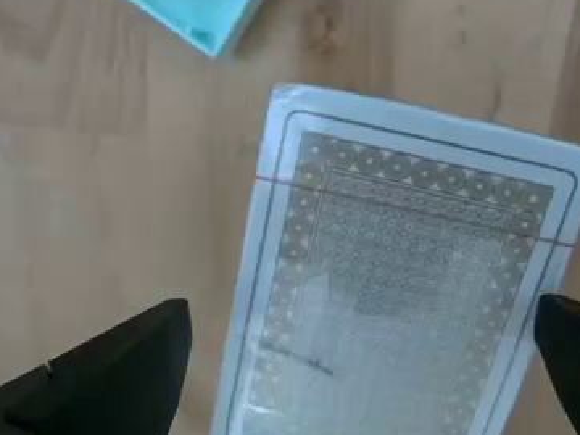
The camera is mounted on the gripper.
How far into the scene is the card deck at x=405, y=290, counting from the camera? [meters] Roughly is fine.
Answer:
~0.11 meters.
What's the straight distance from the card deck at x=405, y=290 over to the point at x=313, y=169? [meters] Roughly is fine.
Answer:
~0.03 meters.
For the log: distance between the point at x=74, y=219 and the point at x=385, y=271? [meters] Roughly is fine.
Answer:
~0.09 meters.
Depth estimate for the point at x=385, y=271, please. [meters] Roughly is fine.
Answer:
~0.11 meters.
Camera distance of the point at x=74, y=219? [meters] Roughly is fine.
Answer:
~0.15 meters.
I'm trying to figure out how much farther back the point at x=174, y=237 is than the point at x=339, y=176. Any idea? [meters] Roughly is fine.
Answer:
~0.04 meters.
